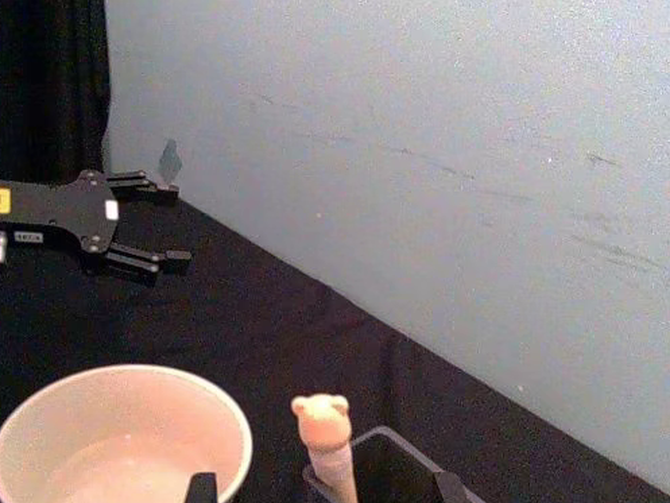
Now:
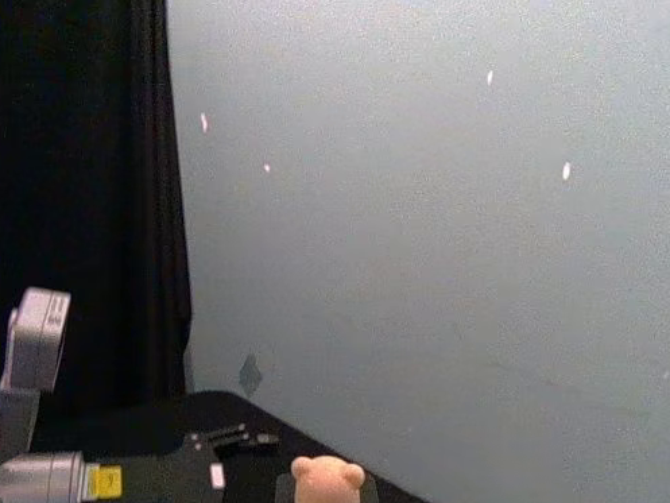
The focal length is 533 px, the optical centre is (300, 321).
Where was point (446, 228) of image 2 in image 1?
out of view
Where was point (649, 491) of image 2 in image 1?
[514, 268]
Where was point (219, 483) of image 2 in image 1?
[113, 216]
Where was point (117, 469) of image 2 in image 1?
[6, 191]
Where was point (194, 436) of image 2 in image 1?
[91, 173]
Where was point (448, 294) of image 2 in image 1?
[370, 73]
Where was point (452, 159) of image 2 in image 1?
out of view
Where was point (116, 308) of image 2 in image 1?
[24, 76]
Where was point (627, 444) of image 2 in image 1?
[506, 225]
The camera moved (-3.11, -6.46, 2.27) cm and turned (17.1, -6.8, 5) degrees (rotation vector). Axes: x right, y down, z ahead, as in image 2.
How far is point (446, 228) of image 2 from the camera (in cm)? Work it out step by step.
Same point in image 1: out of view, so can't triangulate
Depth ≈ 53.5 cm
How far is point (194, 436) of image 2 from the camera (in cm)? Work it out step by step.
Same point in image 1: (91, 173)
Lens distortion: small
With the camera's turn undone = (91, 173) rotated by (-17.1, 6.8, -5) degrees = (162, 353)
Disparity in y = 353 − 436 = -83 px
Pixels from centre = 353 − 321 = 32 px
Depth = (focal length × move down − pixels from centre × move ahead) / disparity = (533 × (-6.46) − 32 × 2.27) / (-83) = (-3443.18 − 72.64) / (-83) = -3515.82 / (-83) = 42.4 cm
